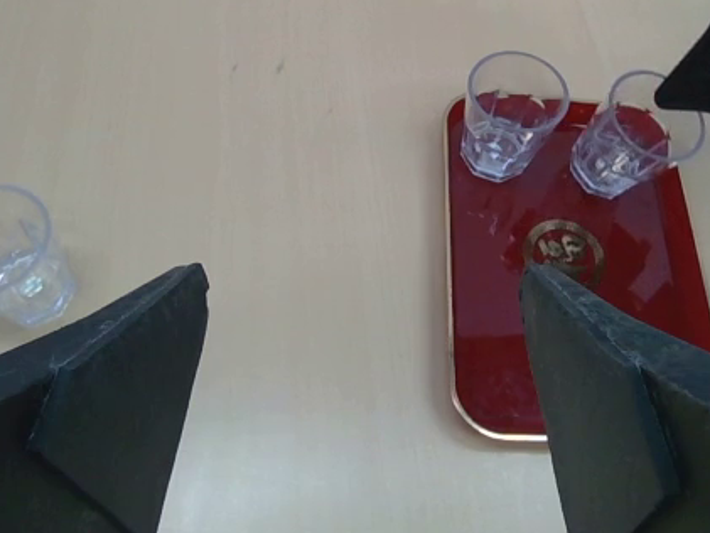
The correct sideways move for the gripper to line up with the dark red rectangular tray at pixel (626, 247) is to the right.
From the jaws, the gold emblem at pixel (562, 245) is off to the right as seen in the photo.
